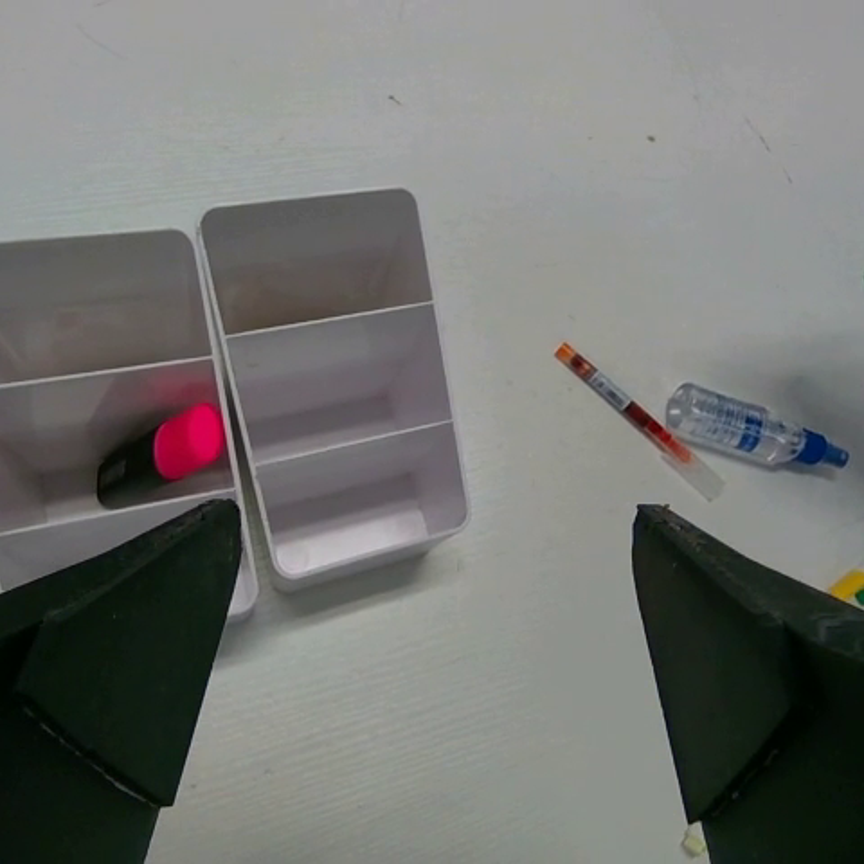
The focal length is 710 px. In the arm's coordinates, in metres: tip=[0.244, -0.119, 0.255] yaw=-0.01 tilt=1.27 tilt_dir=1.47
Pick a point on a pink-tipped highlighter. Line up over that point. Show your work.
Pink-tipped highlighter: pixel (162, 456)
Spot straight below the gripper: (309, 635)
Offset right in the image ≈ -0.076 m
Offset up in the image ≈ 0.063 m
Image right, in the arm's axes = (cos(yaw), sin(yaw)) = (cos(-0.01), sin(-0.01)) = (1.000, -0.010)
Image up, in the arm's axes = (-sin(yaw), cos(yaw)) = (0.010, 1.000)
Move = offset right × image right + offset up × image up = -0.076 × (1.000, -0.010) + 0.063 × (0.010, 1.000) = (-0.075, 0.064) m
Target = tip + move = (0.244, -0.119) + (-0.075, 0.064) = (0.169, -0.055) m
Distance to move = √((-0.075)² + 0.064²) = 0.099 m
Already lined up (within 0.02 m)? 0.099 ≥ 0.02, so no
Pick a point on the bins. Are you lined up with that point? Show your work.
Bins: pixel (330, 234)
Spot straight below the gripper: (309, 635)
Offset right in the image ≈ -0.017 m, after correcting for the viewing angle (in raw pixels, the point is right of the landing spot)
Offset up in the image ≈ 0.165 m
Image right, in the arm's axes = (cos(yaw), sin(yaw)) = (cos(-0.01), sin(-0.01)) = (1.000, -0.010)
Image up, in the arm's axes = (-sin(yaw), cos(yaw)) = (0.010, 1.000)
Move = offset right × image right + offset up × image up = -0.017 × (1.000, -0.010) + 0.165 × (0.010, 1.000) = (-0.015, 0.165) m
Target = tip + move = (0.244, -0.119) + (-0.015, 0.165) = (0.229, 0.046) m
Distance to move = √((-0.015)² + 0.165²) = 0.166 m
Lined up (within 0.02 m)? 0.166 ≥ 0.02, so no
